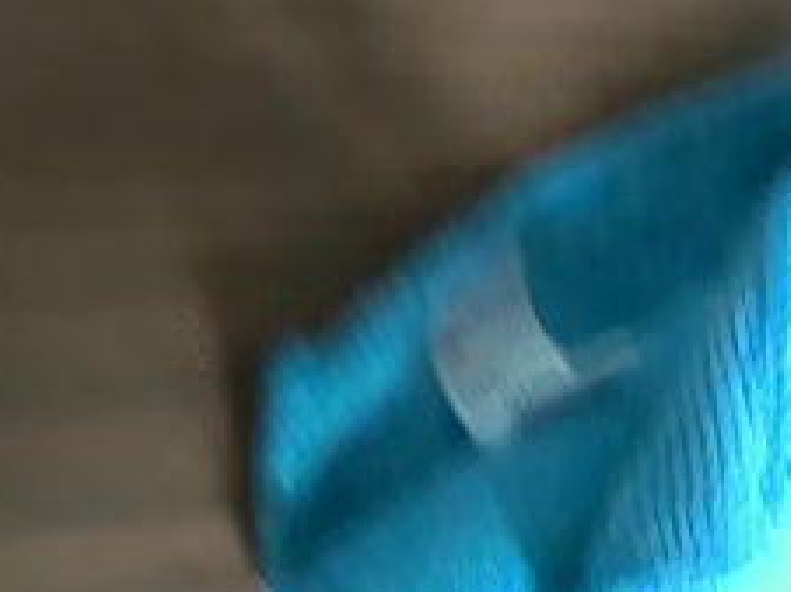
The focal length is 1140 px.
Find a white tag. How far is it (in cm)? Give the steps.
Position in the image: (505, 373)
Endpoints: (467, 296), (530, 416)
Span in pixels = √((530 − 467)² + (416 − 296)²) = 136 px
Actual span ≈ 1.9 cm
Depth = focal length × actual span ÷ span in pixels = 1140 × 1.9 ÷ 136 = 15.9 cm
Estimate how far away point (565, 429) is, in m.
0.144
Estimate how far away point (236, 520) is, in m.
0.141
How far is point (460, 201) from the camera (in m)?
0.163
